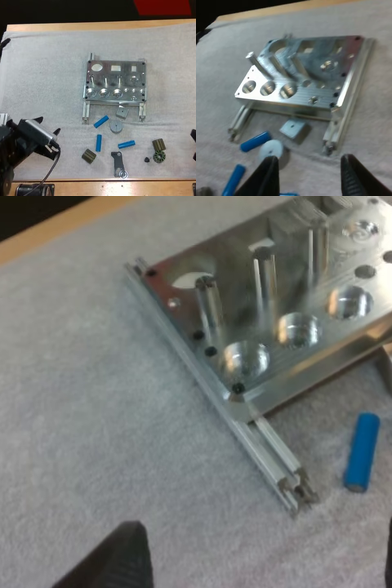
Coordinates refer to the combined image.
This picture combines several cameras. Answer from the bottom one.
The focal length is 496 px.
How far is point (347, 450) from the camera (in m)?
0.411
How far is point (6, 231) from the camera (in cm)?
64.0
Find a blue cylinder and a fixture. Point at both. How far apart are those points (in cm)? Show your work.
Blue cylinder: at (361, 449), depth ~ 39.2 cm
Fixture: at (301, 302), depth ~ 43.1 cm
Offset across the image ~ 13.1 cm
Depth offset = 43.1 - 39.2 = 3.9 cm
Straight-line distance = sqrt(offset across the image**2 + depth offset**2) = sqrt(13.1**2 + 3.9**2) = 13.7 cm
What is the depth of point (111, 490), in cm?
41.5
